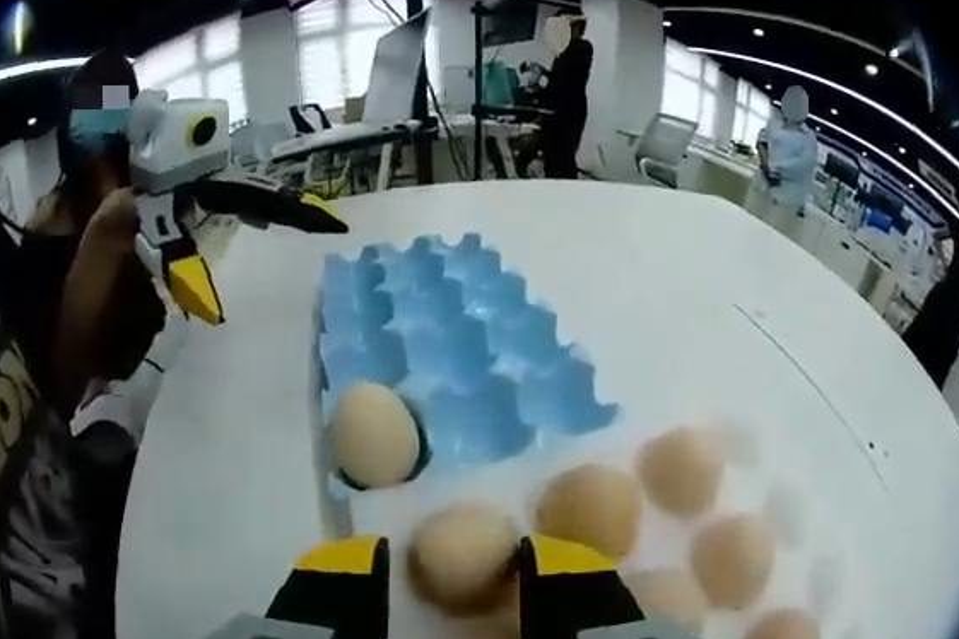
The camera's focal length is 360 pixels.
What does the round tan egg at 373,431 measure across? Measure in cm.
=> Around 3.7 cm, I'd say.
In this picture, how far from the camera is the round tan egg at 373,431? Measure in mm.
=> Maybe 143 mm.
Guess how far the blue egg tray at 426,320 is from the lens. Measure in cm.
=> The depth is 22.5 cm.
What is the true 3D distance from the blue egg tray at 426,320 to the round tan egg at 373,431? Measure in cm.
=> Straight line: 10.1 cm.
